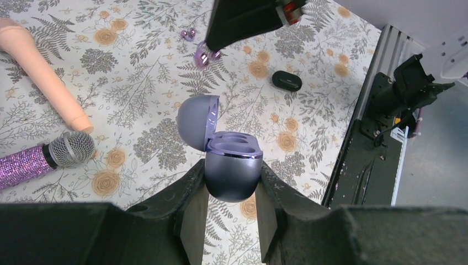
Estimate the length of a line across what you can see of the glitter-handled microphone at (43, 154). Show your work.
Physical size ≈ 3.8 cm
Edge pixels: (40, 145), (49, 171)
Apparent size = √((49 − 40)² + (171 − 145)²) = 28 px
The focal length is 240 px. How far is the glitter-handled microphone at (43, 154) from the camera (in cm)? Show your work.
Distance = focal length × physical size / apparent size = 240 × 3.8 / 28 = 32.6 cm
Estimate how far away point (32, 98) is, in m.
0.387
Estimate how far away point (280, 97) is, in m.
0.507
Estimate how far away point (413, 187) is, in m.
0.497
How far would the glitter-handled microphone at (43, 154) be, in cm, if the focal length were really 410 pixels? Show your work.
Distance = focal length × physical size / apparent size = 410 × 3.8 / 28 = 55.6 cm
